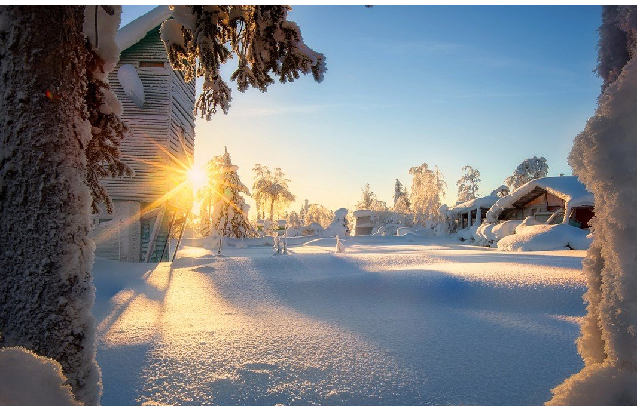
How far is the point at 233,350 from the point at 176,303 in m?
2.76

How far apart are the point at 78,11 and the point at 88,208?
149 cm

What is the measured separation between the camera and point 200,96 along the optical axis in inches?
178

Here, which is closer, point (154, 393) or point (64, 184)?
point (64, 184)

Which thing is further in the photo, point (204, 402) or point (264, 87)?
point (264, 87)

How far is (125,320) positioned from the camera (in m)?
4.76

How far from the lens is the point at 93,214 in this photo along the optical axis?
3541 mm

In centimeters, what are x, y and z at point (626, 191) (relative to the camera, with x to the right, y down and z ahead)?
(127, -5, 127)

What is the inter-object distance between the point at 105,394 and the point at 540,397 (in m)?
3.70

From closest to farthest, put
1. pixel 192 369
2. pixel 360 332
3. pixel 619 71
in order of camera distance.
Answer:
pixel 619 71 → pixel 192 369 → pixel 360 332

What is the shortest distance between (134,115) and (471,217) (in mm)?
27223

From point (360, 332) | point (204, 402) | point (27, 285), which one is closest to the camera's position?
point (27, 285)

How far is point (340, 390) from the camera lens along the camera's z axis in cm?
270

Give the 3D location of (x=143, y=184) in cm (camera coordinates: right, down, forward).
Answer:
(-640, -69, 1130)

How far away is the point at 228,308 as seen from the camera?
5316 mm

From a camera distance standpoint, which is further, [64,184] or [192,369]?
[192,369]

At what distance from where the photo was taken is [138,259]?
11.6 metres

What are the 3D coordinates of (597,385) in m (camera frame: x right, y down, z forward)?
(1.12, 0.74, 1.24)

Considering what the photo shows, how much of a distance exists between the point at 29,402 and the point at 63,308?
952mm

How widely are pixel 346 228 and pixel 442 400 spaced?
37093 millimetres

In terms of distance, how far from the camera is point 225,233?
82.5 ft

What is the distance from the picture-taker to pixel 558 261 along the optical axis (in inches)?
271

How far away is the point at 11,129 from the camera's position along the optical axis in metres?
2.07
